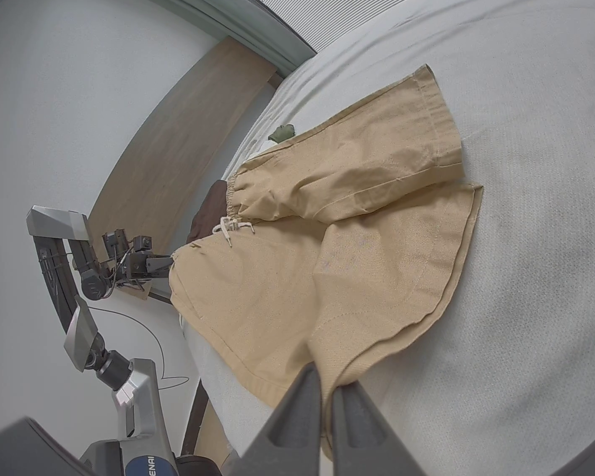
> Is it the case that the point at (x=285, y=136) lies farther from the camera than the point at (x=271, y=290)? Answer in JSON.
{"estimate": true}
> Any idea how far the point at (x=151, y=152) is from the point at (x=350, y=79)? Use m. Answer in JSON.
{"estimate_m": 0.935}
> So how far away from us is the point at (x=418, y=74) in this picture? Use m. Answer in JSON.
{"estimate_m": 0.239}
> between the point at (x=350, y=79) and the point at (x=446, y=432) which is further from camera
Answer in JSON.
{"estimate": "point at (x=350, y=79)"}
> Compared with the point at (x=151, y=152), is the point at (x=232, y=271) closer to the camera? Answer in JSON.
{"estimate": true}
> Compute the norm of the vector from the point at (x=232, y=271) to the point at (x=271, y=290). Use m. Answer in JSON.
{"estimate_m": 0.081}
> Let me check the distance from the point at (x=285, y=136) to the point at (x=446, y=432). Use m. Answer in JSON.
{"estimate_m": 0.588}
